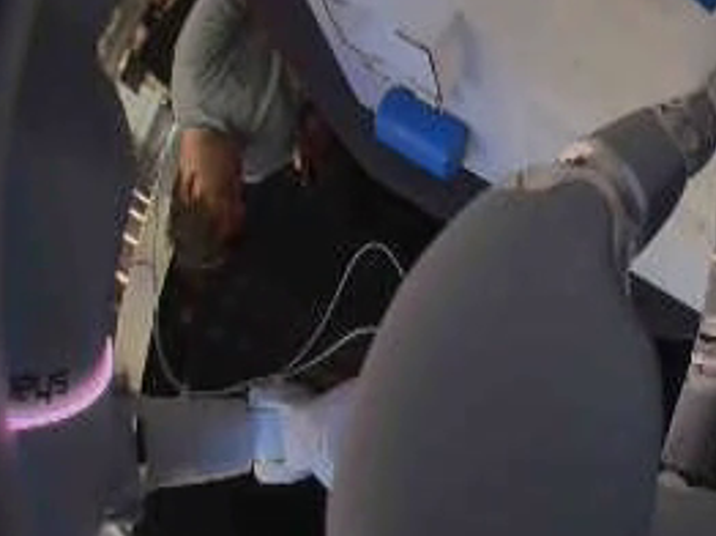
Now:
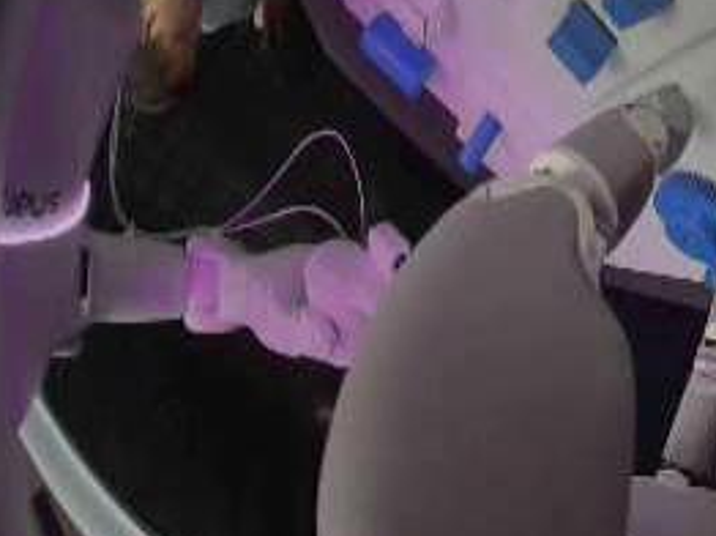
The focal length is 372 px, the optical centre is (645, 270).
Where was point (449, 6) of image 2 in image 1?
[463, 35]
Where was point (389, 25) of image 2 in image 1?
[403, 100]
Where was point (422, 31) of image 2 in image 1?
[433, 81]
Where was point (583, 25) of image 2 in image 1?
out of view
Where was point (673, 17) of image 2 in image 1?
out of view
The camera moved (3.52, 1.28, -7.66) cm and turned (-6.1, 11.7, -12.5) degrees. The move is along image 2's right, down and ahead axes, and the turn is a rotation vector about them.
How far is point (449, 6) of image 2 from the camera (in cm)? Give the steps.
Match in image 1: (463, 35)
Lens distortion: too large to triangulate
Estimated depth ≈ 18.8 cm
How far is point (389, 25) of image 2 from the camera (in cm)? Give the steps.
Match in image 1: (403, 100)
Lens distortion: too large to triangulate
Estimated depth ≈ 23.4 cm
